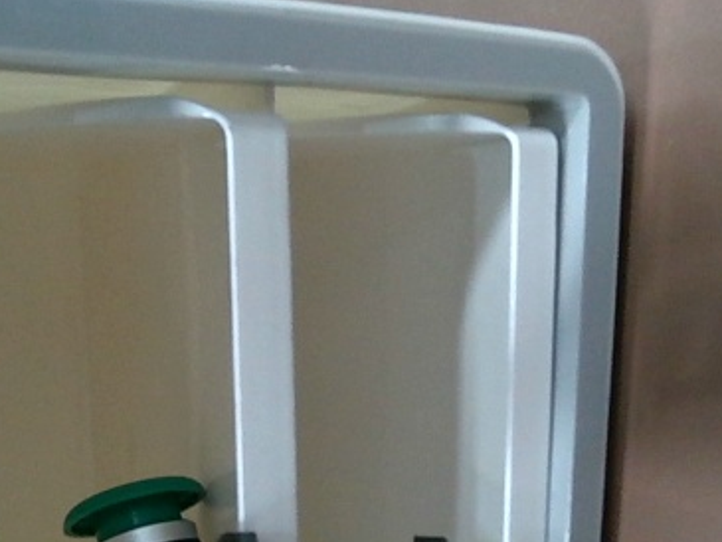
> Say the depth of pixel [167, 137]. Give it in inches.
6.4 in
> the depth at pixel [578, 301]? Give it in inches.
7.1 in
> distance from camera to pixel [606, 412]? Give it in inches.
7.4 in
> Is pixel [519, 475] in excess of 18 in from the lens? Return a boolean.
false
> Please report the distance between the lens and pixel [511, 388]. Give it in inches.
7.2 in
